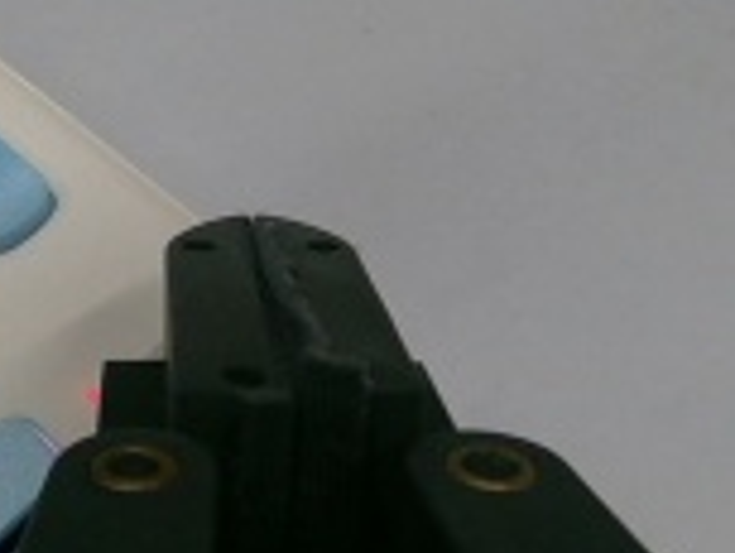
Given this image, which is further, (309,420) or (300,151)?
(300,151)

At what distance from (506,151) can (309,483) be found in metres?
0.097

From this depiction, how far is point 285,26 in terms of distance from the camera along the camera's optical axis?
17.6 centimetres

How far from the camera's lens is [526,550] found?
0.069 metres

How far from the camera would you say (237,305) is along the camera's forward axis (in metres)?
0.091

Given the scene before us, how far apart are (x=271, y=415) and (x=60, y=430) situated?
38mm

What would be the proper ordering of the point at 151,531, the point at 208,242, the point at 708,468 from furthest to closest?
the point at 708,468
the point at 208,242
the point at 151,531

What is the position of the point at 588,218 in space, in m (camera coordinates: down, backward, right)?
(-0.008, -0.164, 0.032)

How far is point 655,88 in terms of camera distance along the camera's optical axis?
178mm

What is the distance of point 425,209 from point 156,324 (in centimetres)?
6.0

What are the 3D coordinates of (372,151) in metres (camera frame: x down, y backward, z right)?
(-0.019, -0.166, 0.000)

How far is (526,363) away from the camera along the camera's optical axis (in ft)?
0.493

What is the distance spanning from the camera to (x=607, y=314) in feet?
0.512

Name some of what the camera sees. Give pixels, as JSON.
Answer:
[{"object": "small red light", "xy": [93, 396]}]

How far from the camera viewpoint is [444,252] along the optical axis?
0.158 meters

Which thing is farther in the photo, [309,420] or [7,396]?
[7,396]

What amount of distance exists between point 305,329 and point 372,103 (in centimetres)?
8.9

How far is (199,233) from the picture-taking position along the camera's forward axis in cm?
11.5
